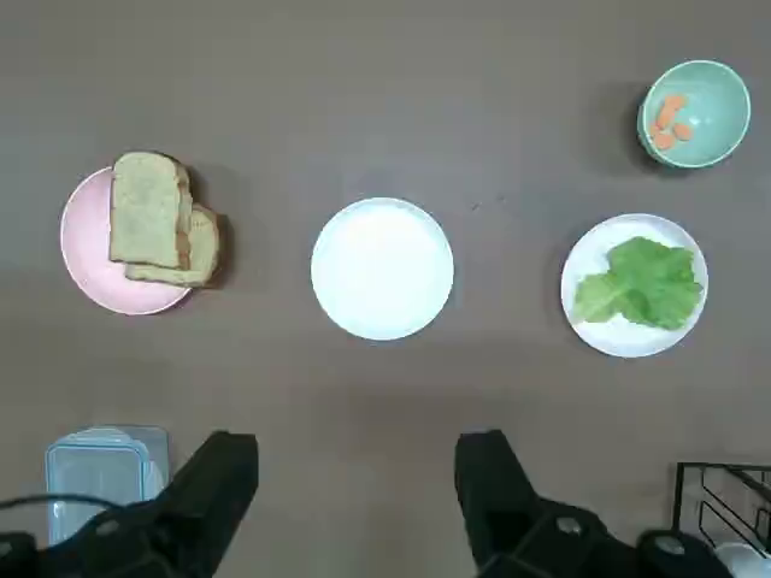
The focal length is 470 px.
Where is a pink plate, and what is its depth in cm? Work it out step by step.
Pixel: (88, 246)
Endpoints: (72, 193), (150, 313)
Size in pixels = √((150 − 72)² + (313 − 193)²) = 143 px
Physical size ≈ 18.8 cm
Distance from the camera = focal length × physical size ÷ size in pixels = 470 × 18.8 ÷ 143 = 61.8 cm
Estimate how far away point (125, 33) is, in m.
0.610
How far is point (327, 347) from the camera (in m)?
0.639
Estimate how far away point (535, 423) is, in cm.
63.3
